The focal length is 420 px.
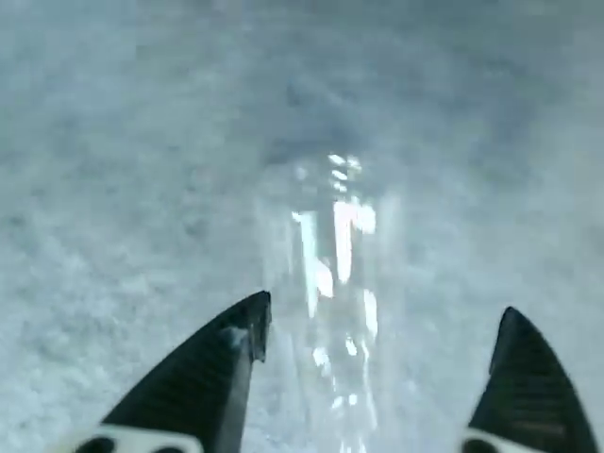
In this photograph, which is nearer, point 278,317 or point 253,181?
point 253,181

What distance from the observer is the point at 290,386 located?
17.9 centimetres

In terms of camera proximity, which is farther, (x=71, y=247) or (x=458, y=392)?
(x=458, y=392)

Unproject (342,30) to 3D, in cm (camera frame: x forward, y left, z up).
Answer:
(12.1, -0.8, 5.6)

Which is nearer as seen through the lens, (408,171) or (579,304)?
(408,171)

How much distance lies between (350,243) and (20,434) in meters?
0.158

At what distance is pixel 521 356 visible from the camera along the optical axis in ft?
0.309

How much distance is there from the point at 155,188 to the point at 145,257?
0.085ft

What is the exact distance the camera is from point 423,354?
18.0cm

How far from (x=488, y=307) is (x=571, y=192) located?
5.4 centimetres

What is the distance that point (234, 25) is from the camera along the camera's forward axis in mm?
118

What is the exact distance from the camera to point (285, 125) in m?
0.131

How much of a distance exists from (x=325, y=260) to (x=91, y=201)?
0.080 m

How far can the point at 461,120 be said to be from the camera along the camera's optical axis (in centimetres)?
13.7

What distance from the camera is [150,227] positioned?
0.142 m

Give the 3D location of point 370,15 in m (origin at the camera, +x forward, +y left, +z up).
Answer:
(0.120, -0.016, 0.060)

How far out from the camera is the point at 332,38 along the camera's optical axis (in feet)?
0.400

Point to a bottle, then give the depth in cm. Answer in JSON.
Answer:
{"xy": [330, 274], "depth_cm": 15.7}
